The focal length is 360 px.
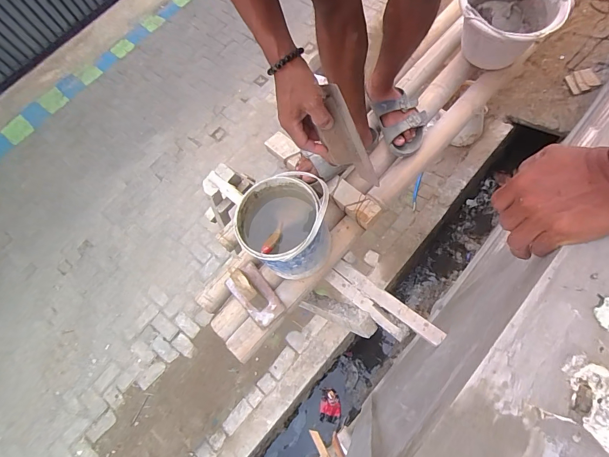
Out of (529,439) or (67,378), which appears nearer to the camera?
(529,439)

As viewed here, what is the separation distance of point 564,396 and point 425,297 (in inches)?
85.02

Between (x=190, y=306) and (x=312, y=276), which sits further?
(x=190, y=306)

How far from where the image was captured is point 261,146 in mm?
2609

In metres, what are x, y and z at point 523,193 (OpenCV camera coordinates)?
(0.206, -0.033, 0.326)

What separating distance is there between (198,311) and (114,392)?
62.6cm

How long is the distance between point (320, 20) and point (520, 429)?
25.80 inches

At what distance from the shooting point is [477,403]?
0.274 metres

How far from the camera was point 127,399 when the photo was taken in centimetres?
205.4

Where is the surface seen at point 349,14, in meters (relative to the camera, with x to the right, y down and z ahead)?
(0.079, -0.377, 0.622)

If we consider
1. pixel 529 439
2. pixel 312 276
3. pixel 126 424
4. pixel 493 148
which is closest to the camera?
pixel 529 439

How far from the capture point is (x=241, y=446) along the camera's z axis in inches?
74.26

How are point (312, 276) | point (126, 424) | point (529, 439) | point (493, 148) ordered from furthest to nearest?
1. point (493, 148)
2. point (126, 424)
3. point (312, 276)
4. point (529, 439)

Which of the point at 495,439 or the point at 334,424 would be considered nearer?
the point at 495,439

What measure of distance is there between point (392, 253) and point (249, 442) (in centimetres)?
131.1

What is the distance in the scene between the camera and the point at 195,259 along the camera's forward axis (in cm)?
233.3

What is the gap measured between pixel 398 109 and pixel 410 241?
1.415 meters

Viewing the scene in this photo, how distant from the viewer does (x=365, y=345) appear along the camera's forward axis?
7.832 ft

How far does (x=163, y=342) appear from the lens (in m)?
2.164

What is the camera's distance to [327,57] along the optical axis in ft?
2.264

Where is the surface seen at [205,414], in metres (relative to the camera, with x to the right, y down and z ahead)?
(-0.547, 1.028, 1.992)

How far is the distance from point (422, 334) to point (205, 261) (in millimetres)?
1755

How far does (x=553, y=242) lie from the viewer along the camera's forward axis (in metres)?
0.313
